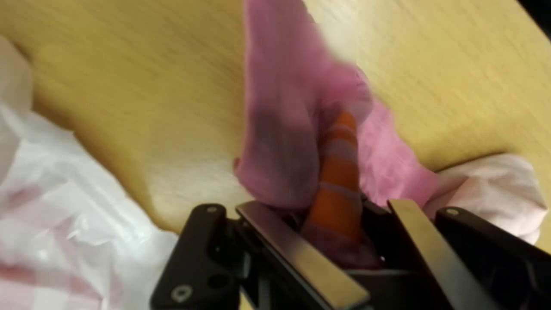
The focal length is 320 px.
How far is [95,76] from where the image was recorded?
0.624 feet

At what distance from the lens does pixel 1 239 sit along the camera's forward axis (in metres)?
0.228

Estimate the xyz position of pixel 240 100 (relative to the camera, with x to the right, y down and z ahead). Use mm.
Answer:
(-25, -38, 213)

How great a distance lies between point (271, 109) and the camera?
15.0 centimetres

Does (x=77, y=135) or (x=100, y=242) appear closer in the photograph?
(x=77, y=135)

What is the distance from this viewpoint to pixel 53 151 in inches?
8.02

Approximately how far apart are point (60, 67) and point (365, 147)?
199 mm

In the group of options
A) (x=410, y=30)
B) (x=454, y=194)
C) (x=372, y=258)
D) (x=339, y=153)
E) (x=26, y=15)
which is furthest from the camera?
(x=454, y=194)

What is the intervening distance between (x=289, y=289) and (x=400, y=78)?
0.182 meters

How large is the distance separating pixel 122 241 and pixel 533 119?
13.63 inches

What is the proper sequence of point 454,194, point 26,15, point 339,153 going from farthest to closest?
point 454,194 > point 26,15 > point 339,153

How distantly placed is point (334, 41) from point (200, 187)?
0.140 metres

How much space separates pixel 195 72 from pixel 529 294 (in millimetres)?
190

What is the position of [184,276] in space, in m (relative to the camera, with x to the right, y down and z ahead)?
(-0.025, 0.032, 0.085)

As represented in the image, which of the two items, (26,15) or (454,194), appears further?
(454,194)

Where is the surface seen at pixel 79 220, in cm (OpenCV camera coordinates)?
(-14.7, 4.7, 23.5)

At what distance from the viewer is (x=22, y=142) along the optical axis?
196 millimetres

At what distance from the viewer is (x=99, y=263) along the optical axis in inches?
10.19

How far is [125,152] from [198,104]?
0.062 meters

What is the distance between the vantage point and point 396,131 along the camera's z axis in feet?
0.781

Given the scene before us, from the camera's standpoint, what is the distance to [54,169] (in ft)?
0.692

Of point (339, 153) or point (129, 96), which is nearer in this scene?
point (339, 153)

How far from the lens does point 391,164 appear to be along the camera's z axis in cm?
24.1
